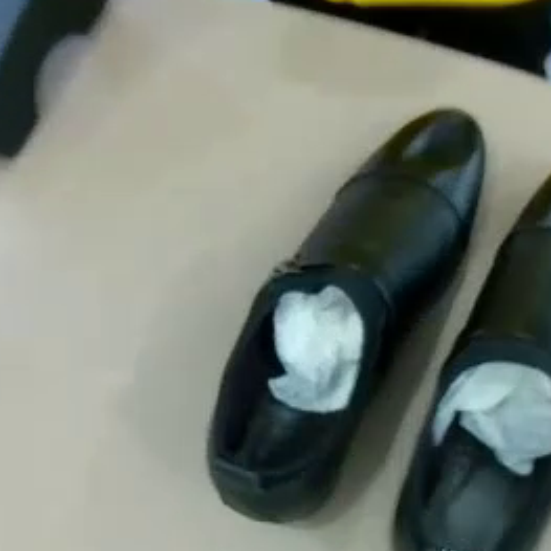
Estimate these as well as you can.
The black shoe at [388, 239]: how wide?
7.3 cm

